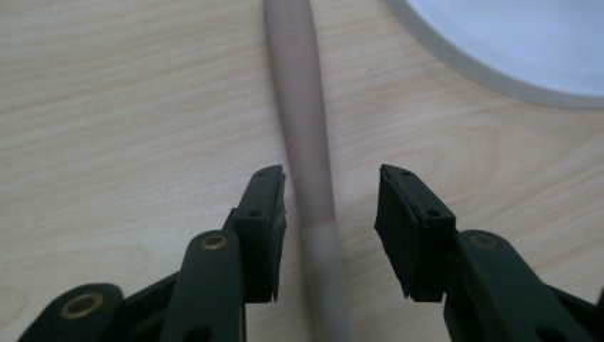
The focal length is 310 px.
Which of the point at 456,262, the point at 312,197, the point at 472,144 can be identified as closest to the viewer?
the point at 456,262

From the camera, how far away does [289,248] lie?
0.133m

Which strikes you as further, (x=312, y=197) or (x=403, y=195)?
(x=312, y=197)

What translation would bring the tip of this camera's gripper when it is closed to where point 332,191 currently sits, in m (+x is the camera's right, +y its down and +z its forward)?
(0.003, 0.001, 0.020)

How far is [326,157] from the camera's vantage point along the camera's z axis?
132 mm

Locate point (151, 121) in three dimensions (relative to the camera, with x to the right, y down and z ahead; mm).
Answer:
(-70, -23, 142)

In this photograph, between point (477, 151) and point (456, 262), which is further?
point (477, 151)

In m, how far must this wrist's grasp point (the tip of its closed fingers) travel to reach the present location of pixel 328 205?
0.017

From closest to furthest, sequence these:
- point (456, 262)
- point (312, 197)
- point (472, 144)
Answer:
point (456, 262) < point (312, 197) < point (472, 144)

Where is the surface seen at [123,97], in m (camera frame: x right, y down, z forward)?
(-0.084, -0.035, 0.144)

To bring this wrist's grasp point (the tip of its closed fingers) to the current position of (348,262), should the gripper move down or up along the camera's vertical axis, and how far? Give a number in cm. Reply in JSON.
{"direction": "down", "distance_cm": 3.2}

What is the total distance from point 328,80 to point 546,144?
11.0 cm

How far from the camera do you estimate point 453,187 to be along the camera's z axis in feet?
0.465

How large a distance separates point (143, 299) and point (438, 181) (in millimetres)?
126

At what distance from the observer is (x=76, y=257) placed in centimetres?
12.9

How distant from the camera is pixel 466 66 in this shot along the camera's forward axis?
0.486 feet

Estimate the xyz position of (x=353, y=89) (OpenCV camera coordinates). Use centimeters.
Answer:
(2.5, -4.0, 15.0)

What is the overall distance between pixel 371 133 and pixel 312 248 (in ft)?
0.197

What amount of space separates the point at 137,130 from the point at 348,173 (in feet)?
0.323

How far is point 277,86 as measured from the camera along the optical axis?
0.136 meters

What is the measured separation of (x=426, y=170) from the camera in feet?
0.468

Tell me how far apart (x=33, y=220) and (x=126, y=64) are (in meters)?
0.080

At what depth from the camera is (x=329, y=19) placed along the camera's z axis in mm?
157

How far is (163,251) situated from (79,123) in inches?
2.82

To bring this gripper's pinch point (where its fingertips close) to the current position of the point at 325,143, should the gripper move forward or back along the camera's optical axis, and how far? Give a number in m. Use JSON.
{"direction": "forward", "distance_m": 0.020}

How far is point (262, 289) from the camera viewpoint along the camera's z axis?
7.4cm
